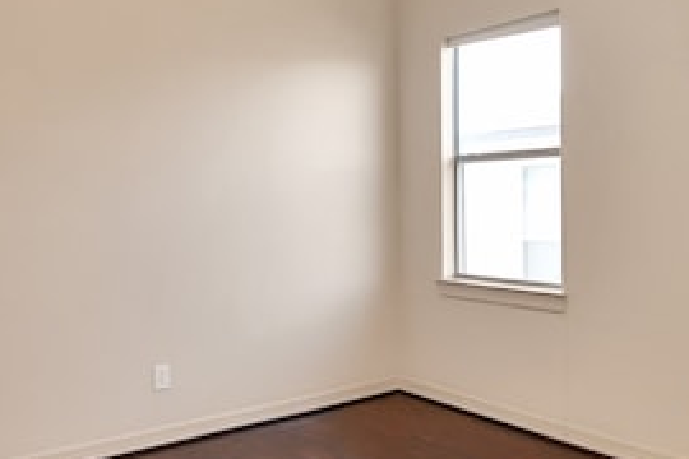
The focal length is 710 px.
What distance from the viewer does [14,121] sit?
2949mm

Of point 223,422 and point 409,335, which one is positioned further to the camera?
point 409,335

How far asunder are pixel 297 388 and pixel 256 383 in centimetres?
26

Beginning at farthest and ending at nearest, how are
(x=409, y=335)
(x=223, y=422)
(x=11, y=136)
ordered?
(x=409, y=335) → (x=223, y=422) → (x=11, y=136)

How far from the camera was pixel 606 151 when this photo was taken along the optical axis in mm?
3147

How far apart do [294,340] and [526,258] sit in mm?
1307

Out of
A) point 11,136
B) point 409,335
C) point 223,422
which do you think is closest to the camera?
point 11,136

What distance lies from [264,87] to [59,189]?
1172 mm

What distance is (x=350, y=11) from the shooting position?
405 cm

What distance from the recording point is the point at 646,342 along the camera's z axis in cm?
306

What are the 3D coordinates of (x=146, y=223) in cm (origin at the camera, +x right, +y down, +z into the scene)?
(-93, -4, 334)

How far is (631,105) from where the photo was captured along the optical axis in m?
3.05

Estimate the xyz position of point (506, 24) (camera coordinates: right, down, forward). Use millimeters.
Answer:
(837, -1067, 3591)

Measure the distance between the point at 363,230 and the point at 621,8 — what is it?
1.83 meters

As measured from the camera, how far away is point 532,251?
12.1 ft

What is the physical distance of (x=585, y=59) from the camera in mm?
3195

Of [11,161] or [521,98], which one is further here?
[521,98]

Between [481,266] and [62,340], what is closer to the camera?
[62,340]

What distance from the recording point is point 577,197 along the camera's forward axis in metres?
3.26

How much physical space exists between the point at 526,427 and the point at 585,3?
2055 millimetres

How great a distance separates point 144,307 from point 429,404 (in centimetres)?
172

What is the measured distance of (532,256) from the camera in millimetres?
3688

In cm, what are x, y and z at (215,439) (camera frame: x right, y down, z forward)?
(-62, 101, 352)
